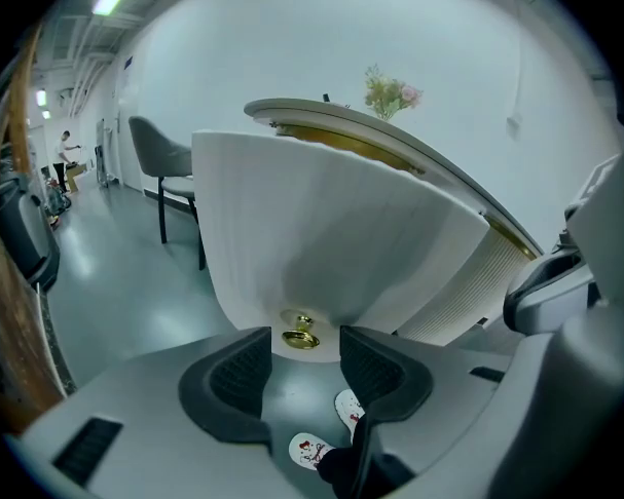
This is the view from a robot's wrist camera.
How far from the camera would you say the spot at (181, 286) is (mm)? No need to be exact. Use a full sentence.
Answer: The range from the camera to the spot at (181, 286) is 670 millimetres.
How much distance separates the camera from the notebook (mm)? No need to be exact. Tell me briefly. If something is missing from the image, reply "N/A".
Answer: N/A
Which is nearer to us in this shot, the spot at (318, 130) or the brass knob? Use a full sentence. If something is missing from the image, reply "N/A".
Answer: Between the brass knob and the spot at (318, 130), the nearer to the camera turns out to be the brass knob.
